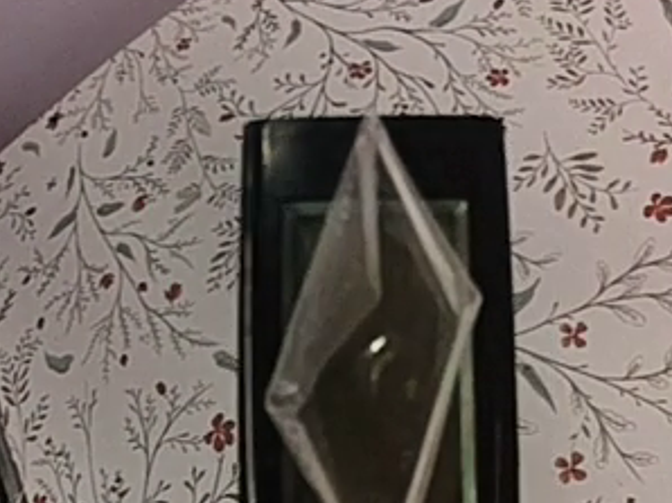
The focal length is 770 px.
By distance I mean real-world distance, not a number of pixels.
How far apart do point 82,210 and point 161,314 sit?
0.125 m

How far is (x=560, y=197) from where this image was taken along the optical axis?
1.235 ft

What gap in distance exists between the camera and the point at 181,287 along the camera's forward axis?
444 millimetres

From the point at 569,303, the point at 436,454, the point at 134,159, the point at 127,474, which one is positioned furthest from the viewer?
the point at 134,159

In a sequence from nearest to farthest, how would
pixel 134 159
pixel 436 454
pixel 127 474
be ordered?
1. pixel 436 454
2. pixel 127 474
3. pixel 134 159

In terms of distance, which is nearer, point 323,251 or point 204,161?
point 323,251

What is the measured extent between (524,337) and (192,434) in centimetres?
17.8

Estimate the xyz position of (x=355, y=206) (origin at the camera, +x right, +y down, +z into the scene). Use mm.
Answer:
(2, -5, 80)

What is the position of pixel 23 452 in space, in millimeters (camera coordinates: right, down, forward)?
(-193, 118, 434)

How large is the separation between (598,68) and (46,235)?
0.379m

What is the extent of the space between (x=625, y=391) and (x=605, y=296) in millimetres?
47

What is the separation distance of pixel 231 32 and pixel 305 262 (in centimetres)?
50.3

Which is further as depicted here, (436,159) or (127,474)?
(127,474)

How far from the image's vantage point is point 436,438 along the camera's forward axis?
0.074 meters

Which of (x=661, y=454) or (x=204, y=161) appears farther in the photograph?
(x=204, y=161)

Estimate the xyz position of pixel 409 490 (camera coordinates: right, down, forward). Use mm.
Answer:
(7, 23, 72)

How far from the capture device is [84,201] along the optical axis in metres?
0.520

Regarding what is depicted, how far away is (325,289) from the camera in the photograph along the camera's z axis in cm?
7.7

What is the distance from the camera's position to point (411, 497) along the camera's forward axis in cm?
7.2

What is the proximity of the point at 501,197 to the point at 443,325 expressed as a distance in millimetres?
17

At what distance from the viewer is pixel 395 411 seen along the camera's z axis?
7.4 cm

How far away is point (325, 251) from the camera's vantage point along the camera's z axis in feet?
0.256

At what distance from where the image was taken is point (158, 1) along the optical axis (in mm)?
644
